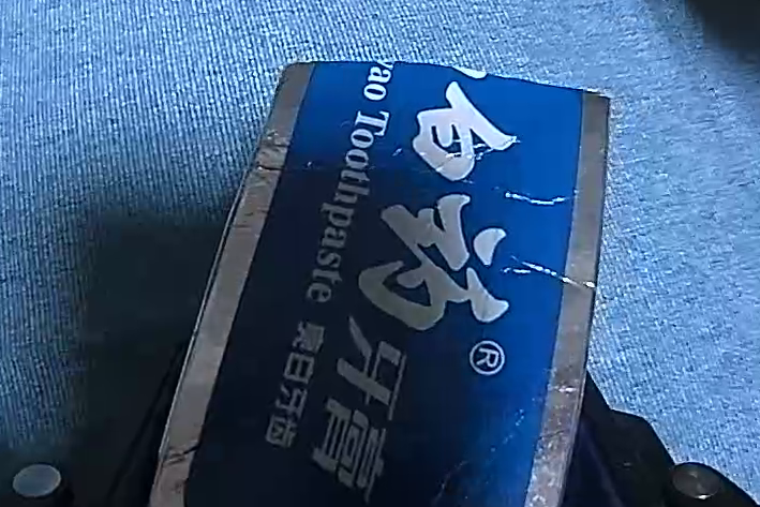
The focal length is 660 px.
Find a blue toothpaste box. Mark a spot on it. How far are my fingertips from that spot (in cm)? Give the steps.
Where the fingertips would meet: at (355, 354), depth: about 13.1 cm
Blue toothpaste box: at (369, 438), depth: about 8.1 cm
Ahead = object depth - fingertip depth = 8.1 - 13.1 = -5.0 cm
Right of the fingertips: about 0.2 cm
Down from the fingertips: about -0.2 cm
Distance = sqrt(ahead^2 + right^2 + down^2) = sqrt((-5.0)^2 + 0.2^2 + (-0.2)^2) = 5.0 cm
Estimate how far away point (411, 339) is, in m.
0.087
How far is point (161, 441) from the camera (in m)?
0.085
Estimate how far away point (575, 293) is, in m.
0.089
